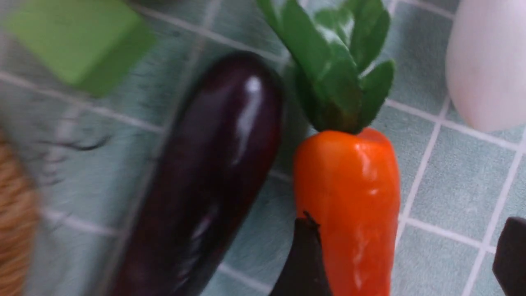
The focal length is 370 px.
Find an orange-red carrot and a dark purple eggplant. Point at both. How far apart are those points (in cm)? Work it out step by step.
Orange-red carrot: at (349, 197), depth: about 12.3 cm
Dark purple eggplant: at (213, 164), depth: about 13.0 cm
Difference across the image: about 4.7 cm
Depth difference = 13.0 - 12.3 = 0.7 cm
Straight-line distance = sqrt(difference across the image^2 + depth difference^2) = sqrt(4.7^2 + 0.7^2) = 4.8 cm
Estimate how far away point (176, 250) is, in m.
0.131
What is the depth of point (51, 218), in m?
0.158
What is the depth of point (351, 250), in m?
0.123
